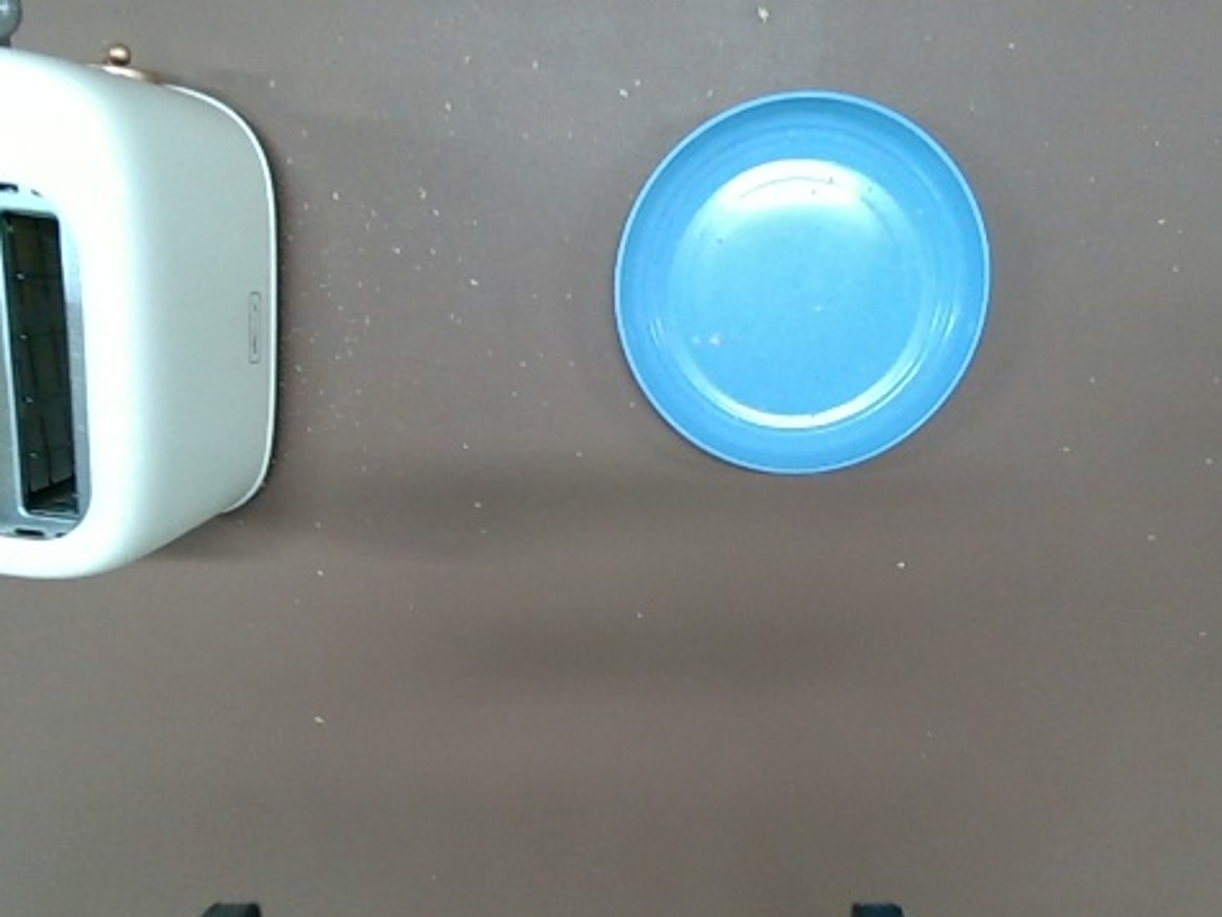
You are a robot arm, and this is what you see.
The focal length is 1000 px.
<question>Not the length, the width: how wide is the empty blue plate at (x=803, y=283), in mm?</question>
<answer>199 mm</answer>
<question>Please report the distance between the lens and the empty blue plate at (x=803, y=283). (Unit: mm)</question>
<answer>544 mm</answer>
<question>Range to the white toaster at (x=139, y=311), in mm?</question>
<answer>416 mm</answer>
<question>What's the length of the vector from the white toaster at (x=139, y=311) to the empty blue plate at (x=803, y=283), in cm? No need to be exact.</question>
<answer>33 cm</answer>
